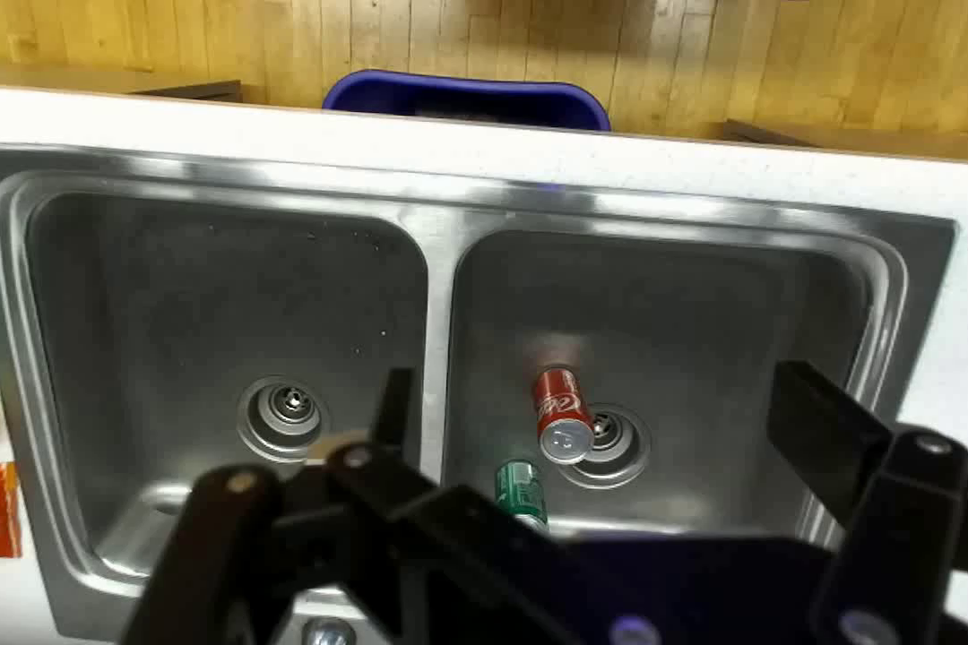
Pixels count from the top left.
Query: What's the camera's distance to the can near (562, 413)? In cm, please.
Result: 64 cm
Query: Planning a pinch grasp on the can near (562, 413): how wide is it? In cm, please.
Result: 5 cm
